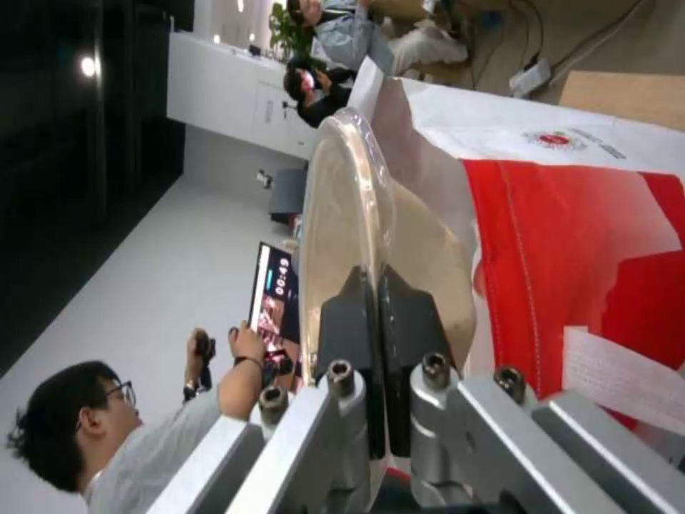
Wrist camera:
Is the spot at (571, 63) or the spot at (48, 342) the nearer one?
Answer:
spot at (571, 63)
Has the spot at (573, 241) got more than 10 cm of space between it and the camera? Yes or no?
Answer:
yes
Depth of the spot at (636, 291) from the viewer (centimetres)? No need to be exact.
Answer:
20
